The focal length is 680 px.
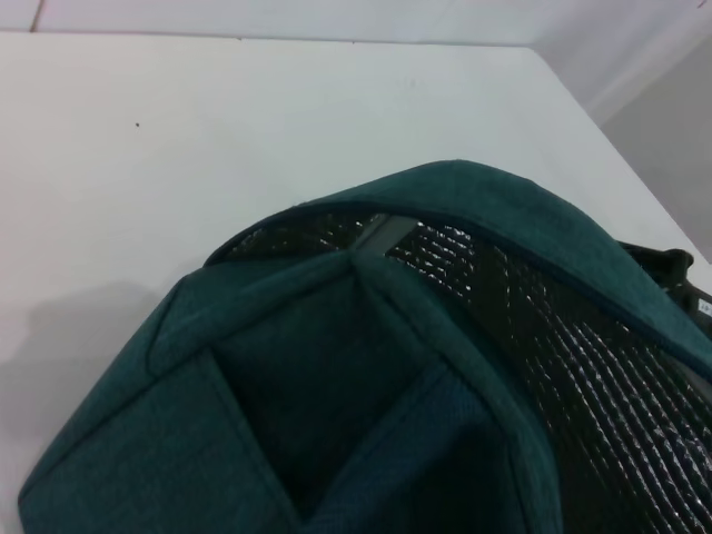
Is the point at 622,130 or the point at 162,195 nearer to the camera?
the point at 162,195

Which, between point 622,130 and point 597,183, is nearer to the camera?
point 597,183

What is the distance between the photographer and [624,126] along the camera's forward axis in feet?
4.866

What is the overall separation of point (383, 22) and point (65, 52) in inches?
11.23

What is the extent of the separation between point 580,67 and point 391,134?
0.603m

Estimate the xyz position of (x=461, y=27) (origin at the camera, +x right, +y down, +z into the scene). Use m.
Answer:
(0.110, -0.239, 0.669)

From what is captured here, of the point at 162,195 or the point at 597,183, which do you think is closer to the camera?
the point at 162,195

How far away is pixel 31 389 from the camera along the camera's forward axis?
0.269m

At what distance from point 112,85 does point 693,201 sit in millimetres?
1370

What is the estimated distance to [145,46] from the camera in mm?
420

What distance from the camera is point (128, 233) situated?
1.107ft

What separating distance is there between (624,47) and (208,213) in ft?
2.979

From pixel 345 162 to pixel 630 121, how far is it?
1.190 meters

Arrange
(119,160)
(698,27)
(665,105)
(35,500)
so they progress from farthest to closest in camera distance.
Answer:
(665,105)
(698,27)
(119,160)
(35,500)

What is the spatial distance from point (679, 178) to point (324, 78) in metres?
1.176

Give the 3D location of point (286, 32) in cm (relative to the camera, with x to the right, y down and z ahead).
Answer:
(-4.7, -17.7, 50.8)

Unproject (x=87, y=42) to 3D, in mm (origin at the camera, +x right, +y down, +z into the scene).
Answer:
(-150, -131, 393)

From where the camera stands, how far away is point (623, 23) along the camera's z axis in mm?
955

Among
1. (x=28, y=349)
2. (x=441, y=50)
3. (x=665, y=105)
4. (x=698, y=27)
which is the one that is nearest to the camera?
(x=28, y=349)

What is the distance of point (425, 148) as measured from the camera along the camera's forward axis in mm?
559

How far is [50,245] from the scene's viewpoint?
1.013 feet

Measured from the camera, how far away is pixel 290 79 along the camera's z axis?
49.5 centimetres

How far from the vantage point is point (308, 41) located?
0.535 m
